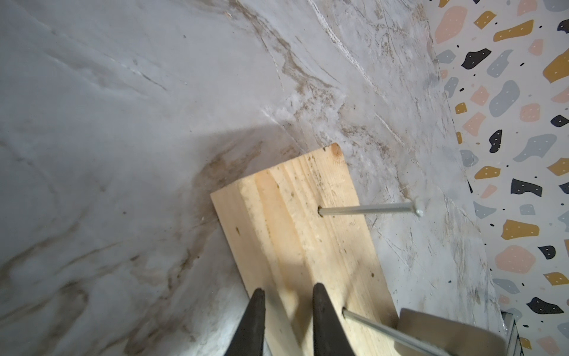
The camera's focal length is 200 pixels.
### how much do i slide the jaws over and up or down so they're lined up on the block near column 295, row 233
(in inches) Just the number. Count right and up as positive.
[0, 1]

